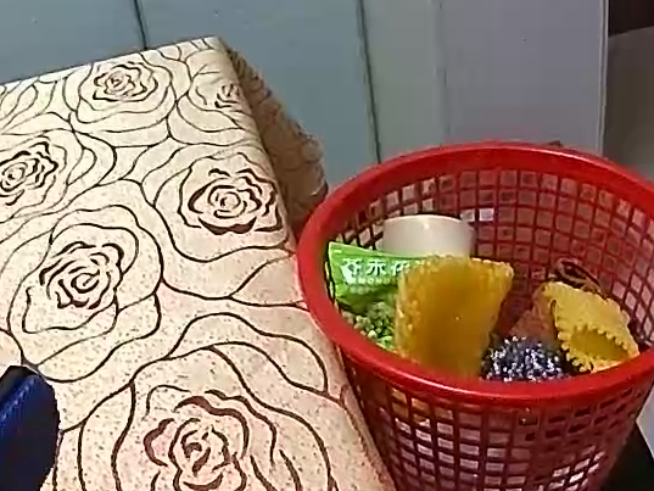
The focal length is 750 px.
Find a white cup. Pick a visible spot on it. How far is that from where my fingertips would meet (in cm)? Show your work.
Where the fingertips would meet: at (365, 372), depth ≈ 12.9 cm
White cup: at (428, 234), depth ≈ 39.7 cm
Forward = object depth - fingertip depth = 39.7 - 12.9 = 26.8 cm
Right of the fingertips ≈ 3.6 cm
Down from the fingertips ≈ 0.0 cm
Straight-line distance = sqrt(forward^2 + right^2 + down^2) = sqrt(26.8^2 + 3.6^2 + 0.0^2) = 27.0 cm
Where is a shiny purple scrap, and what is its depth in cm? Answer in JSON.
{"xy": [525, 360], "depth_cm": 34.2}
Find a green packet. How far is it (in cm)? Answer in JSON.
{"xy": [361, 286], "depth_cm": 36.8}
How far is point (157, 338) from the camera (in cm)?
32.5
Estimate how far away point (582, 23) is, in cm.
115.6
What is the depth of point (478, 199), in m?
0.46
